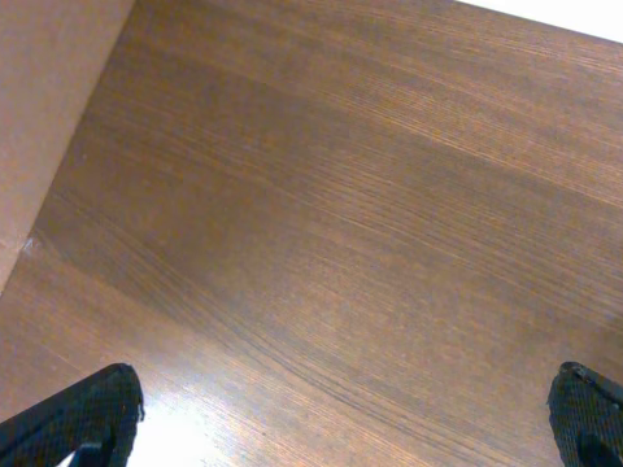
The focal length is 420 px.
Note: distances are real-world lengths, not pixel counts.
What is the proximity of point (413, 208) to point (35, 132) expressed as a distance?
17.09 inches

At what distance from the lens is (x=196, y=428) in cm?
44.3

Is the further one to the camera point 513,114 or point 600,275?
point 513,114

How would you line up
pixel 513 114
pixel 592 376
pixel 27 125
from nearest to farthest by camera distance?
pixel 592 376
pixel 513 114
pixel 27 125

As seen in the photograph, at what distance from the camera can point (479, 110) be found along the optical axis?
1.311 ft

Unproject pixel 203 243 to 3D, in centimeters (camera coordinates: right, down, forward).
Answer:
(-11.6, 1.1, 46.8)

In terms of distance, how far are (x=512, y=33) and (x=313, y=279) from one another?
0.315m

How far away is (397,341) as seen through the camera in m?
0.394

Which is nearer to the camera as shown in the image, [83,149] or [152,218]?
[152,218]

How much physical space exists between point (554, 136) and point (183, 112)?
1.302ft

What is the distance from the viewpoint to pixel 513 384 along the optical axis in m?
0.359

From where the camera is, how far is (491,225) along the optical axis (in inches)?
15.06

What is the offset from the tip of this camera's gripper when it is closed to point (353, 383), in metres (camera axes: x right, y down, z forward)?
(0.033, 0.110, 0.306)

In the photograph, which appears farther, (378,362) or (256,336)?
(256,336)

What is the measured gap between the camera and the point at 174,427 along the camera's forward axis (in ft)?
1.477

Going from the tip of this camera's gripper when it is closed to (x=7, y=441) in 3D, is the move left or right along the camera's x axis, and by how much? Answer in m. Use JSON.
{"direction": "left", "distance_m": 0.052}

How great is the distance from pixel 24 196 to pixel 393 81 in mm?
446

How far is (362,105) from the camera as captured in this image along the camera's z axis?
1.431 ft

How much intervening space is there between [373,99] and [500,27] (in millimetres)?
144

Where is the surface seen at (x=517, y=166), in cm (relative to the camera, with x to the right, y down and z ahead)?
(19.5, -6.3, 38.2)

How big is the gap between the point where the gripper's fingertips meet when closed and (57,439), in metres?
0.054

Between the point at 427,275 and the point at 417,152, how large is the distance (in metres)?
0.122

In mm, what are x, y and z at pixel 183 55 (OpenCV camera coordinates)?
(-149, -210, 510)

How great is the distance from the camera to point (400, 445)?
0.381 m

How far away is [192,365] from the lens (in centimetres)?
45.3

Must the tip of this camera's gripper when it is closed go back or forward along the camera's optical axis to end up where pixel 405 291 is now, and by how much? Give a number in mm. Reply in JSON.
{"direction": "forward", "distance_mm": 303}

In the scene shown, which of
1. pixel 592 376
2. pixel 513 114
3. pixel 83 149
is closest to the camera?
pixel 592 376
